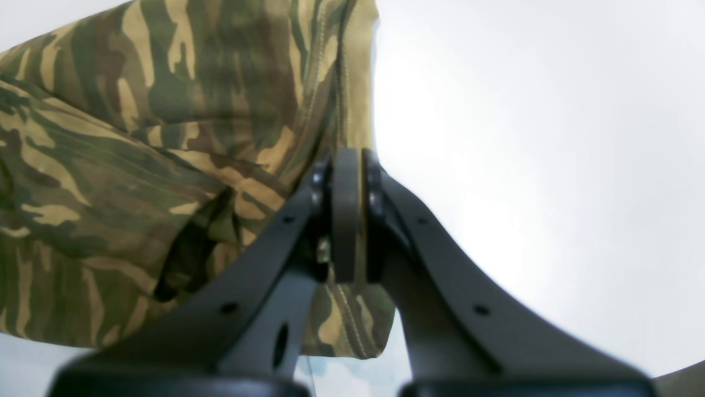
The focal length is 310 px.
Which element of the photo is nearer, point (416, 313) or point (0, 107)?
point (416, 313)

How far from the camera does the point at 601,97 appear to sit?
163 mm

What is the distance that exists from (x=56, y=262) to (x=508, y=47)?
0.29m

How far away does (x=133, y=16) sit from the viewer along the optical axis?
180 mm

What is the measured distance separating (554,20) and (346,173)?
0.15 meters

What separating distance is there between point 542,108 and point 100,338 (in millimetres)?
284

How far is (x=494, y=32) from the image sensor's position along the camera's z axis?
166 mm

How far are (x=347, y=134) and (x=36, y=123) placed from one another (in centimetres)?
17.7

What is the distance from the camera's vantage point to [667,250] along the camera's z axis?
16.5cm

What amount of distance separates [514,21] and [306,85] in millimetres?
117

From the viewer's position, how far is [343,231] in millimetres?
90

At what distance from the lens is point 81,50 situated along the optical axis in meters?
0.17

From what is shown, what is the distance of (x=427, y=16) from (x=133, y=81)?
168mm

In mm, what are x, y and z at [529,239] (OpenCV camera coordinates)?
(99, 23, 172)

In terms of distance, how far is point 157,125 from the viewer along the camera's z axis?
17.7 centimetres

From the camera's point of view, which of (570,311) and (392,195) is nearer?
(392,195)

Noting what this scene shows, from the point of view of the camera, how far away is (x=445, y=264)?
0.219 feet

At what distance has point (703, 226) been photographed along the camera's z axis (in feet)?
0.53

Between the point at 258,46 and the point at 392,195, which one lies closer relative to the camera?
the point at 392,195

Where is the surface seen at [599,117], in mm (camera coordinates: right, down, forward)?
(133, -43, 164)

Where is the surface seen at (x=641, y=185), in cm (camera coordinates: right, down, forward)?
(15.6, -0.7, 16.4)
